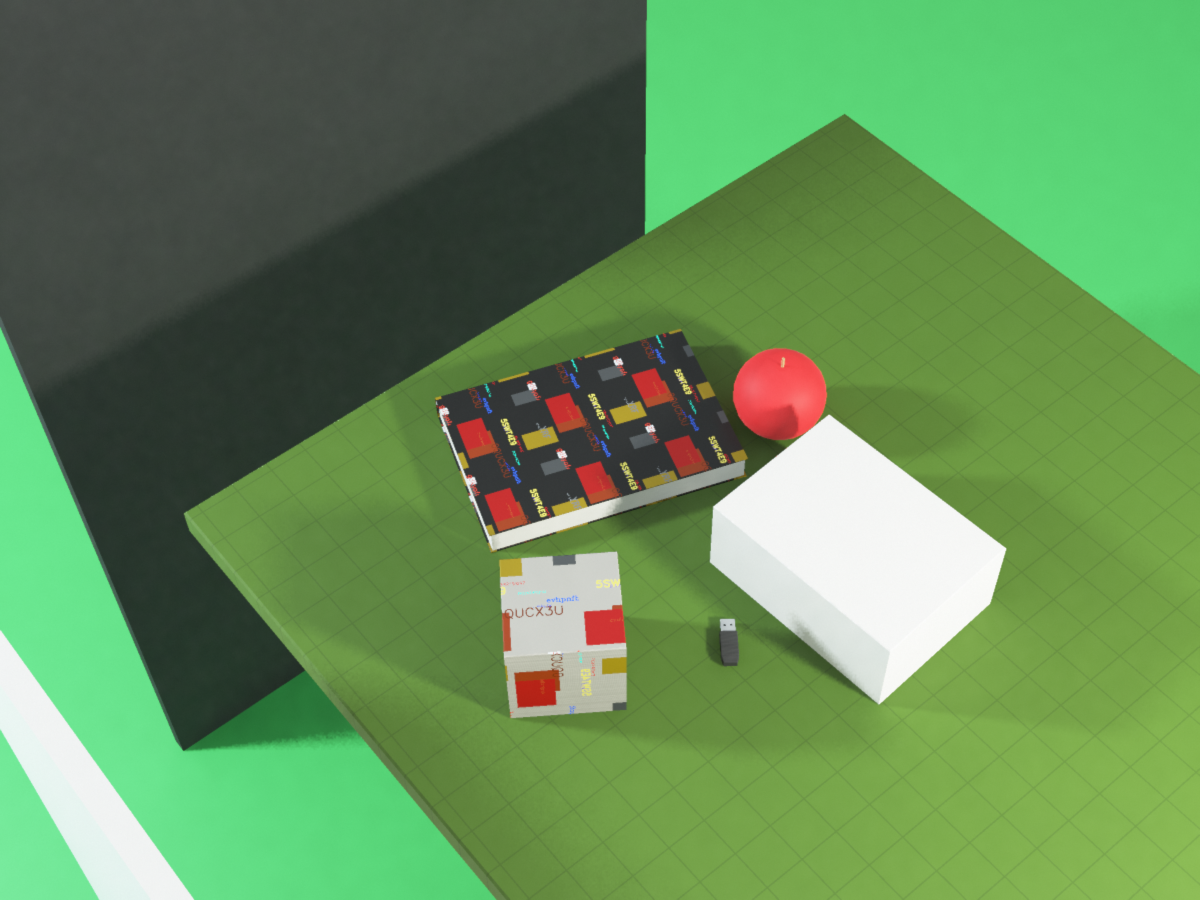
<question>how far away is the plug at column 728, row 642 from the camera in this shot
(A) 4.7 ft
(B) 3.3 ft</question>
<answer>(A)</answer>
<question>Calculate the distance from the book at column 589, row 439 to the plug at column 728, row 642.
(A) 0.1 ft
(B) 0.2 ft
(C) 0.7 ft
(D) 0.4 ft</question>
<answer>(C)</answer>
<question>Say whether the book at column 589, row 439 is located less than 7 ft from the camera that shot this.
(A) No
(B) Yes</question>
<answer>(B)</answer>
